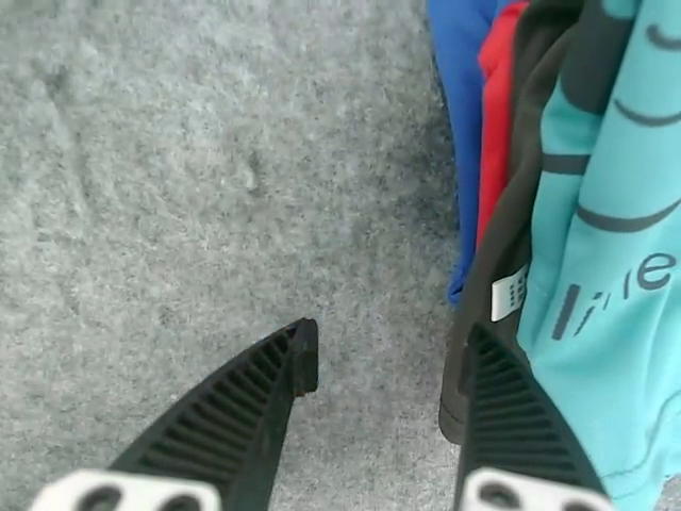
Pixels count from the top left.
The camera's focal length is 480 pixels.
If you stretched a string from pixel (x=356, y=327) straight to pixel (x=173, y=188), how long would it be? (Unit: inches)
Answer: 3.6 inches
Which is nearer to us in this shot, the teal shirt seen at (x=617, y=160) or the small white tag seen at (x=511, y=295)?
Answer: the teal shirt
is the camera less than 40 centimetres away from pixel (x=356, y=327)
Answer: yes
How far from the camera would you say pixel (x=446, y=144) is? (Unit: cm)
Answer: 18.9 centimetres
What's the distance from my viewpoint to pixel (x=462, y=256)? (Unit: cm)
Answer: 18.7 centimetres
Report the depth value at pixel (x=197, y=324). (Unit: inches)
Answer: 7.8 inches
